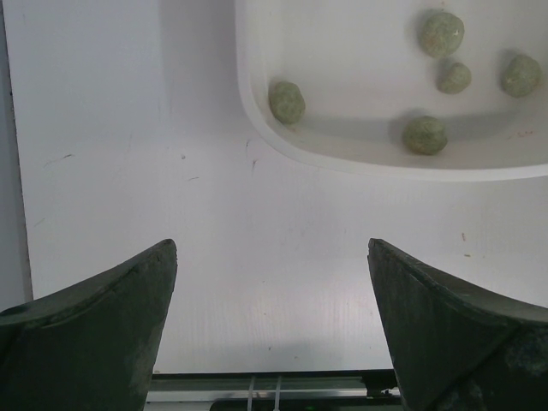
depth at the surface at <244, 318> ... 0.324 metres
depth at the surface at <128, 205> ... 0.317 metres
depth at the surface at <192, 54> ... 0.302 metres
